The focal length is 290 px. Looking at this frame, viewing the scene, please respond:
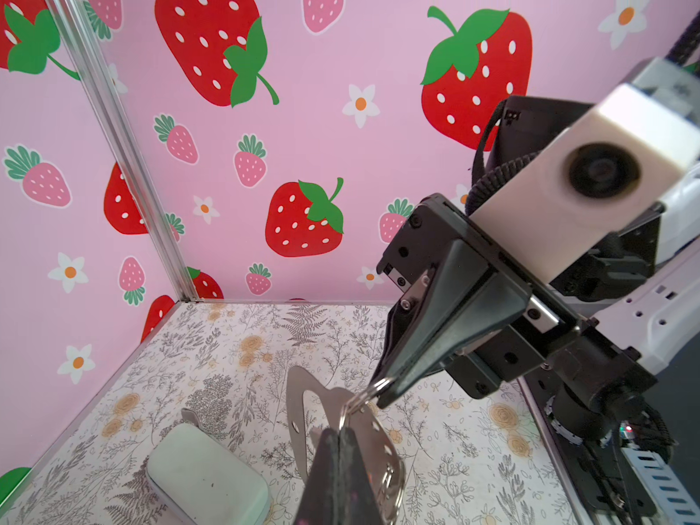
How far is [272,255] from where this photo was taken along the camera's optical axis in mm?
690

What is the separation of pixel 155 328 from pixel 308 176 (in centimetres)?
47.0

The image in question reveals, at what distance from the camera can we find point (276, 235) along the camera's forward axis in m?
0.664

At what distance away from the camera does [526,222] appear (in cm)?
14.7

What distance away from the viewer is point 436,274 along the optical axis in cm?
14.1

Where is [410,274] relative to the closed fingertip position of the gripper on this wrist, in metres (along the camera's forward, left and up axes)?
(0.096, -0.042, 0.048)

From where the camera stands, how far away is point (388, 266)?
8.04 inches

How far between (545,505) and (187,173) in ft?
2.535

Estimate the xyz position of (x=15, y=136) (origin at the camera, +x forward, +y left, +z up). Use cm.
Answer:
(42.1, 49.1, 17.5)

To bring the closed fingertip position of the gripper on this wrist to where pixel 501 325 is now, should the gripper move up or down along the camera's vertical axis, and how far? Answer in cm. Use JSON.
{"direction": "up", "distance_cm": 2.7}

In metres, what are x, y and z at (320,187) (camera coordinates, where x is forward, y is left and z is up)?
(0.603, 0.062, 0.142)

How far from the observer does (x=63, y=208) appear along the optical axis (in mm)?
480

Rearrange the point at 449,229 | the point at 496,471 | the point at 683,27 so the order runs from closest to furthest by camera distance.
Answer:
the point at 449,229, the point at 496,471, the point at 683,27

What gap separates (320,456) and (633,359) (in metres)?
0.385

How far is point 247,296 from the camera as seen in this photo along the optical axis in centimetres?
76.0

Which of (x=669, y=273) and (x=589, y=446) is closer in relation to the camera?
(x=669, y=273)

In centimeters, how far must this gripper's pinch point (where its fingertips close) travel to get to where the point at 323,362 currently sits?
45.6

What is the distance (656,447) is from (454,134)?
0.509 metres

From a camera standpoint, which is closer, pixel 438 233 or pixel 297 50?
pixel 438 233

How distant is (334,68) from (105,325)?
0.609 meters

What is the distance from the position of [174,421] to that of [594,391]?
22.39 inches

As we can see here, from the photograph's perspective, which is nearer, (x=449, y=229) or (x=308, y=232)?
(x=449, y=229)

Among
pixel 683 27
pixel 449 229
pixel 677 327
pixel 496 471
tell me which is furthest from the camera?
pixel 683 27

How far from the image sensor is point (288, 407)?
444 millimetres

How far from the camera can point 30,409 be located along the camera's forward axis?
16.41 inches

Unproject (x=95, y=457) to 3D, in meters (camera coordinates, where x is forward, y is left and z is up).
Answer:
(0.406, 0.375, -0.268)

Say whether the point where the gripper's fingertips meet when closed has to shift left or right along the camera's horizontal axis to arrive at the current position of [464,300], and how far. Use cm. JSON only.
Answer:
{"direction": "right", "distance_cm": 5.8}
